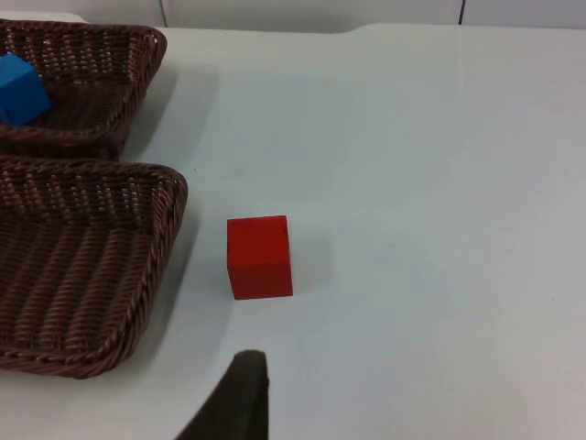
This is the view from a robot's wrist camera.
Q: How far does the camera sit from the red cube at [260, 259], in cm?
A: Around 43.2cm
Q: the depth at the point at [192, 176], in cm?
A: Around 56.8cm
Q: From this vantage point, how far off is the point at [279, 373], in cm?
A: Around 42.3cm
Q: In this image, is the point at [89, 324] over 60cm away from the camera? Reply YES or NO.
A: NO
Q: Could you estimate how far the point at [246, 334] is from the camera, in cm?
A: Around 44.6cm
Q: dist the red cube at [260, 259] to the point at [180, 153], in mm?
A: Around 213mm
